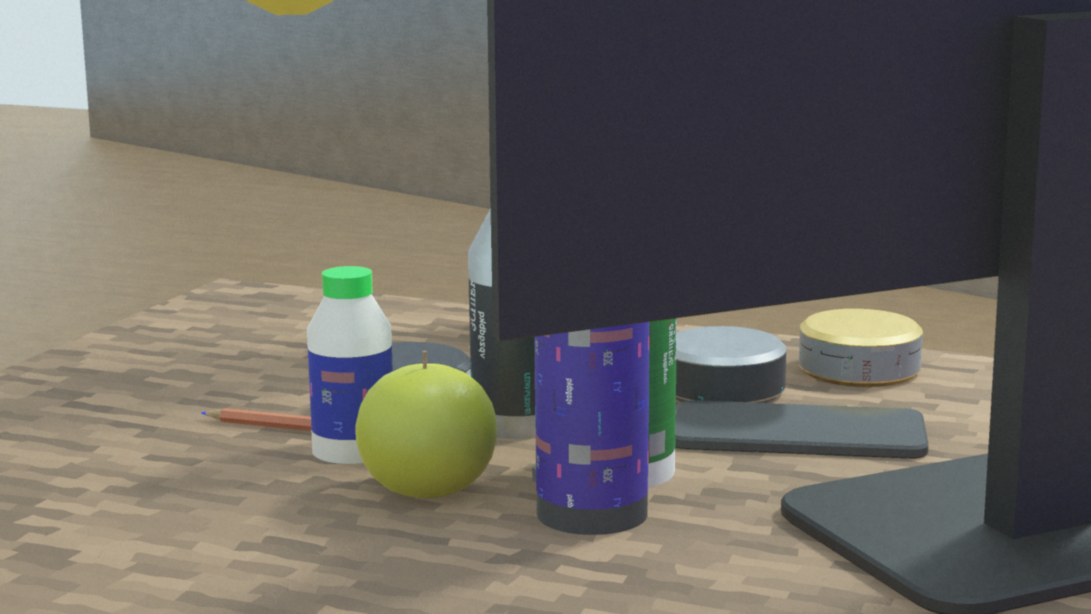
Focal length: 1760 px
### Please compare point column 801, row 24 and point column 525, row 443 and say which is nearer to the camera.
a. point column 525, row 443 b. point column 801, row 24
b

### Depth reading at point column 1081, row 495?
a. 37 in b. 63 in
a

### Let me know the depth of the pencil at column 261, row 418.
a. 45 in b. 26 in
a

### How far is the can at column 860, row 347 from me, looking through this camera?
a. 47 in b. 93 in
a

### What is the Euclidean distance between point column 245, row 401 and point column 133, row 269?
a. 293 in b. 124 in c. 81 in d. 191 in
b

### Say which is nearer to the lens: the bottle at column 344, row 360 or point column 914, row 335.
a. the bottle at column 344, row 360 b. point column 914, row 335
a

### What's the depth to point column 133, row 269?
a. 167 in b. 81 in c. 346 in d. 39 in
a

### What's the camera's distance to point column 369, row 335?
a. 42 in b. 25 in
a

